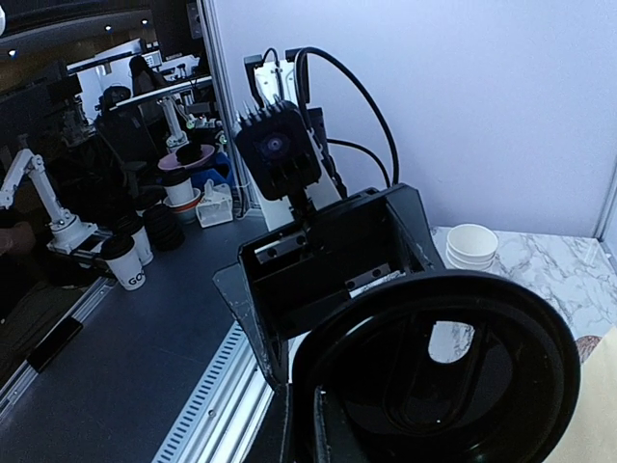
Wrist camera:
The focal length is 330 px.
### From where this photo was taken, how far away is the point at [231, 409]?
The point at [231, 409] is at a depth of 45.3 centimetres.

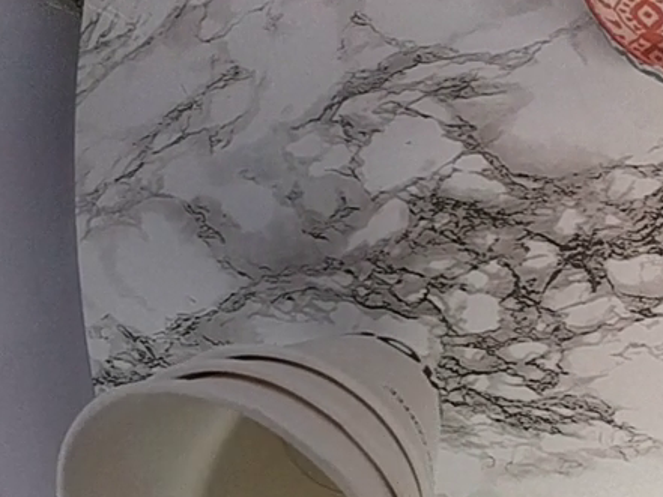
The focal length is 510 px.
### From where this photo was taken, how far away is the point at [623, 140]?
The point at [623, 140] is at a depth of 23.6 centimetres.

